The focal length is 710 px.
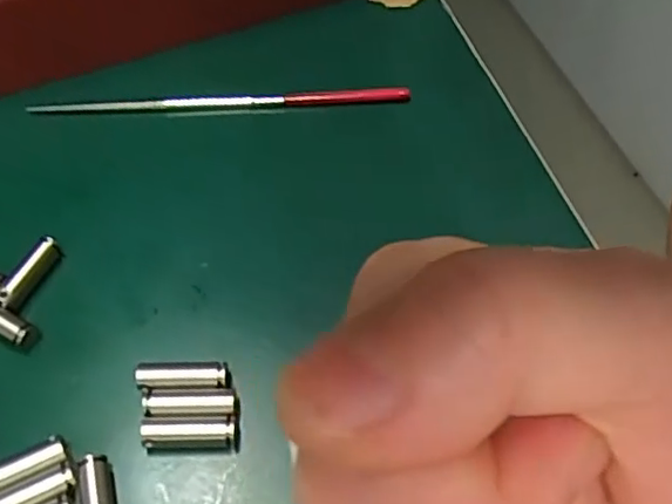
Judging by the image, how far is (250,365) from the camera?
20.1 cm

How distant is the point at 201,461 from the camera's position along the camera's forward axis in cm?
18.9

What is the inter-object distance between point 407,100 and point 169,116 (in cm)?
8.8

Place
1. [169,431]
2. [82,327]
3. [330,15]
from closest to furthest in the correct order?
[169,431] < [82,327] < [330,15]

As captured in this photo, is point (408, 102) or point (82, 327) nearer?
point (82, 327)

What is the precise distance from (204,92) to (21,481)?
0.482ft

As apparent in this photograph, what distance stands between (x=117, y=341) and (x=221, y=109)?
9.7 cm

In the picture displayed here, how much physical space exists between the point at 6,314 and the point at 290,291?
0.08m

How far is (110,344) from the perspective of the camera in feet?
0.68

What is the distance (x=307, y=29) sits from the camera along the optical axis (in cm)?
29.2

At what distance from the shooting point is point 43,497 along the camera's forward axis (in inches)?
6.91

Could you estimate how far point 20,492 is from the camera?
0.580 feet

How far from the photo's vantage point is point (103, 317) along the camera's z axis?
212 mm

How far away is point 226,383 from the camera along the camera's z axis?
7.74 inches

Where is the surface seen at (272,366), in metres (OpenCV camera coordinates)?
(-0.018, 0.032, 0.200)

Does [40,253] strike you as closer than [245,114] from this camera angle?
Yes

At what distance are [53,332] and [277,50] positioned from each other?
0.475 ft

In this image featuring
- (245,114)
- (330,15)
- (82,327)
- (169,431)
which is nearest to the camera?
(169,431)

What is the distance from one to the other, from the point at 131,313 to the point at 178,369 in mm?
28

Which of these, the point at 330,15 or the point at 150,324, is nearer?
the point at 150,324

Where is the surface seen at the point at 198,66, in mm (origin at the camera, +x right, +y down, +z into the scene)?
(-54, -73, 278)

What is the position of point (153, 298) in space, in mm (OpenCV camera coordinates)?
(-56, 14, 215)

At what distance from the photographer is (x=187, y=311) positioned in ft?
0.70
